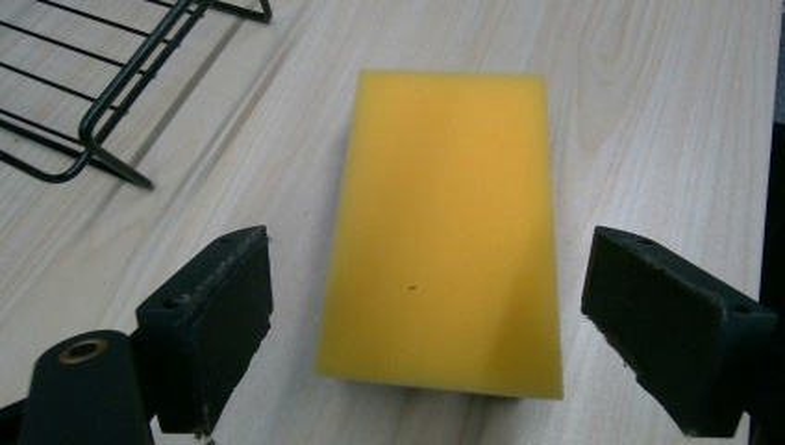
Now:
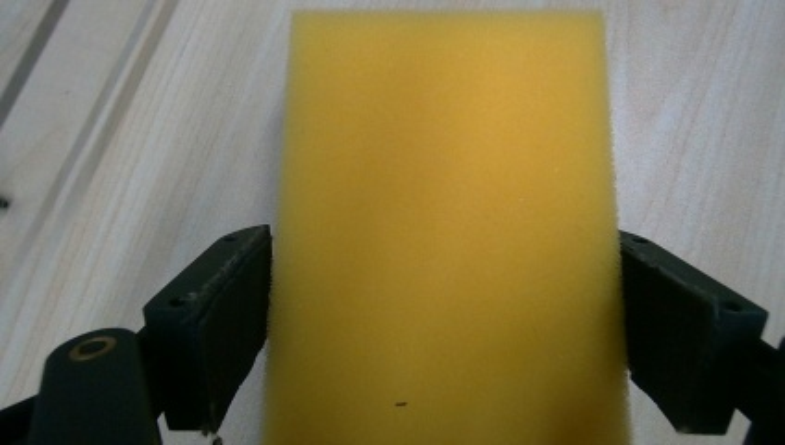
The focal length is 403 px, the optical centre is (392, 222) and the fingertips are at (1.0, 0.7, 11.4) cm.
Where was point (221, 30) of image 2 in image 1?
[305, 87]
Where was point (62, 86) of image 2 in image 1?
[198, 117]
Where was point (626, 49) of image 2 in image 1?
[577, 108]
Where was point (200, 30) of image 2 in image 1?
[291, 88]
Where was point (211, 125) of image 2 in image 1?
[293, 145]
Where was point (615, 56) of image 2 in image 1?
[570, 112]
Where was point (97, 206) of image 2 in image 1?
[210, 192]
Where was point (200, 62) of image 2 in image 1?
[290, 105]
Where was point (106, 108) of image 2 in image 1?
[224, 132]
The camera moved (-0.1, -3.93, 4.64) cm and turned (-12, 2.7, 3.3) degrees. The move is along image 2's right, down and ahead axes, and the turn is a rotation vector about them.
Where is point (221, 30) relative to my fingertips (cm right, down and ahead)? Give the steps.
In image 1: (305, 87)
Lens distortion: small
Without the rotation = (305, 87) rotated by (12, -2.7, -3.3) degrees = (264, -11)
Disparity in x = 264 - 221 = 43 px
Pixels from centre = 264 - 392 = -128 px
Depth = (focal length * move right - pixels from centre * move ahead) / disparity = (403 * (-0.1) - (-128) * 4.64) / 43 = (-40.3 - (-593.92)) / 43 = 553.62 / 43 = 12.9 cm
Right of the camera = (x - centre x) * depth / focal length = (221 - 392) * 12.9 / 403 = -5.5 cm
Down from the camera = (y - centre y) * depth / focal length = (30 - 222) * 12.9 / 403 = -6.1 cm
From the fingertips = (right, down, depth) - fingertips = (-5.5, -6.1, 12.9) - (1.0, 0.7, 11.4) = (-6.5, -6.8, 1.5) cm
Is that point where the fingertips would close? no
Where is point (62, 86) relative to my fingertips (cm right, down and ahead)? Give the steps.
In image 1: (198, 117)
Lens distortion: small
Without the rotation = (198, 117) rotated by (12, -2.7, -3.3) degrees = (148, 30)
Disparity in x = 148 - 62 = 86 px
Pixels from centre = 148 - 392 = -244 px
Depth = (focal length * move right - pixels from centre * move ahead) / disparity = (403 * (-0.1) - (-244) * 4.64) / 86 = (-40.3 - (-1132.16)) / 86 = 1091.86 / 86 = 12.7 cm
Right of the camera = (x - centre x) * depth / focal length = (62 - 392) * 12.7 / 403 = -10.4 cm
Down from the camera = (y - centre y) * depth / focal length = (86 - 222) * 12.7 / 403 = -4.3 cm
From the fingertips = (right, down, depth) - fingertips = (-10.4, -4.3, 12.7) - (1.0, 0.7, 11.4) = (-11.4, -5.0, 1.3) cm
Is that point where the fingertips would close? no
